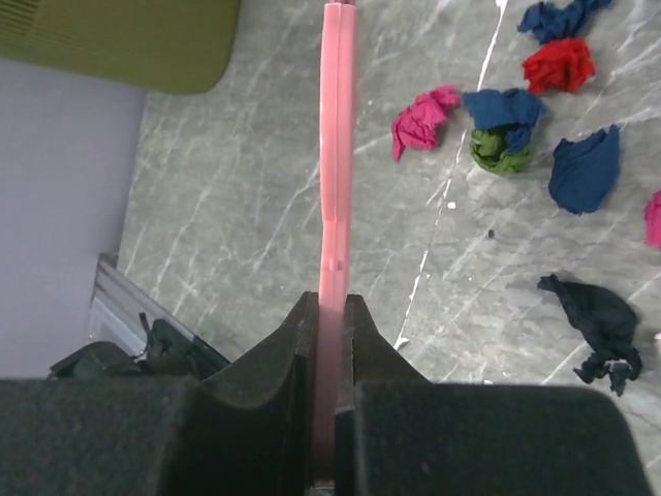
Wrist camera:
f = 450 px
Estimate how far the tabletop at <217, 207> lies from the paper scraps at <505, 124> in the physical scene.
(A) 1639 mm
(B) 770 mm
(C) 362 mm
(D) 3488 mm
C

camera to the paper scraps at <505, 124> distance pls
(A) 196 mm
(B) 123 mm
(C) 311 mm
C

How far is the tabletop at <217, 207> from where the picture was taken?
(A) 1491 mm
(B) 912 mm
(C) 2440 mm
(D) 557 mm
D

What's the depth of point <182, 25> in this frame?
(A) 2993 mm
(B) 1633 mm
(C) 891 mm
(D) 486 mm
D

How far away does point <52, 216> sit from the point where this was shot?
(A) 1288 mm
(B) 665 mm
B

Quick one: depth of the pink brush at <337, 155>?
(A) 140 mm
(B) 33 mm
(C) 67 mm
A

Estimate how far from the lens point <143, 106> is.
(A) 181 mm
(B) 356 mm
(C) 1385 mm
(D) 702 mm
D

